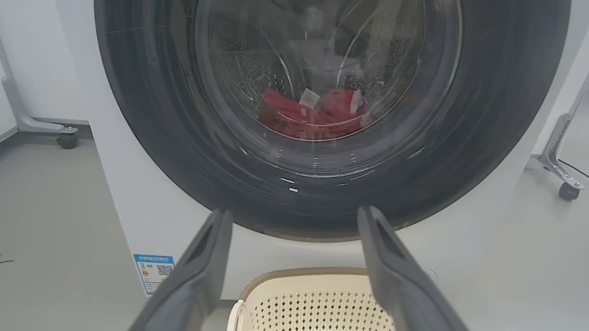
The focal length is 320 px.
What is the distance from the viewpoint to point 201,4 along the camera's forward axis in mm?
349

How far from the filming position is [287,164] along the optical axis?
439 mm

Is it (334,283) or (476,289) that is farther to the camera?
(476,289)

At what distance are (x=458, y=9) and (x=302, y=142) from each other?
0.817 ft

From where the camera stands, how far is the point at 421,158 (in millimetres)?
396

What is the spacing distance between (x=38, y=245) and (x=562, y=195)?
4.875ft

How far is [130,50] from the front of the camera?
0.318m

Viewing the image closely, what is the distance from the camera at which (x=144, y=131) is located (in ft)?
1.177

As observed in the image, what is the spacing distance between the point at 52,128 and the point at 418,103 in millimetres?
1178

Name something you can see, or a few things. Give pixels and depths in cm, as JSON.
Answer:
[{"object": "clothes", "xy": [311, 114], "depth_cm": 50.0}, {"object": "washing machine door", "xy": [331, 47], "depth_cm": 43.7}]

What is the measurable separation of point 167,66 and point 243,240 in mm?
269

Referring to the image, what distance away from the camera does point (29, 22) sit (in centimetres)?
91.8

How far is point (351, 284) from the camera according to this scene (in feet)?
1.653

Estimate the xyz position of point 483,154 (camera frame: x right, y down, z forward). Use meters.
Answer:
(0.217, -0.011, 0.370)

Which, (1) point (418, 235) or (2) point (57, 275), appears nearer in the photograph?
(1) point (418, 235)

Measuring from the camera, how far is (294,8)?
1.302ft

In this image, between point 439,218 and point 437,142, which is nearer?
point 437,142

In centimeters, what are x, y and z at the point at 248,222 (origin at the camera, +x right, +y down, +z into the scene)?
(-6.1, 7.8, 42.0)
